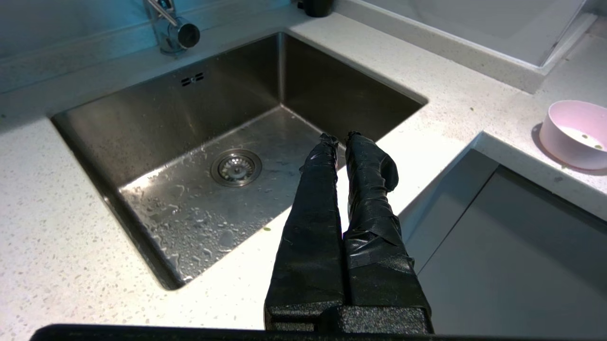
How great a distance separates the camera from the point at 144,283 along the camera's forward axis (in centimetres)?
30.3

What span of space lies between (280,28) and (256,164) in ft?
1.05

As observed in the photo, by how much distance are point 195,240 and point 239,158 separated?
8.71 inches

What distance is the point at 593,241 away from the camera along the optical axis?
1.535 ft

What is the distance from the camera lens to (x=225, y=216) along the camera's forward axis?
0.61 m

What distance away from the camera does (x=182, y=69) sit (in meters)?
0.59

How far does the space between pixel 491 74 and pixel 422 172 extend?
0.33 m

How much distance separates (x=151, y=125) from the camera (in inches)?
24.01

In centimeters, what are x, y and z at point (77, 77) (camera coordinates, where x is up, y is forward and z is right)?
(17.3, 53.8, -40.1)

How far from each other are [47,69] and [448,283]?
958mm

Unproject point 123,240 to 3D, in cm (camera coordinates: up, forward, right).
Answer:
(-7.0, 33.3, -19.8)

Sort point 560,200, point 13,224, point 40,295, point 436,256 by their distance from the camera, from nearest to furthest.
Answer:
1. point 40,295
2. point 13,224
3. point 560,200
4. point 436,256

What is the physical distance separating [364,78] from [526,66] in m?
0.29

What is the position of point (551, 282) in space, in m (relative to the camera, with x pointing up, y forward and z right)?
(-0.194, 0.562, 0.448)

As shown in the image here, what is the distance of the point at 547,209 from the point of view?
1.614 ft

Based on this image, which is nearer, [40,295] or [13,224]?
[40,295]

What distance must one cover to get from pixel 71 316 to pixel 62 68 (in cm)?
45.8

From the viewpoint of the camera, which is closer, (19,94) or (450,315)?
(19,94)

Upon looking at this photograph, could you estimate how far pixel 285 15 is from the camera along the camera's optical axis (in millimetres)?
748

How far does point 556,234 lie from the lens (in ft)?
1.66

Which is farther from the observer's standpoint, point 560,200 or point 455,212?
point 455,212

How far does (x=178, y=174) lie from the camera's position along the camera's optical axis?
26.37 inches

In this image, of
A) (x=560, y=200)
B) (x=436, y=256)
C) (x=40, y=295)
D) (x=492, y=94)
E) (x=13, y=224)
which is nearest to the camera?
(x=40, y=295)
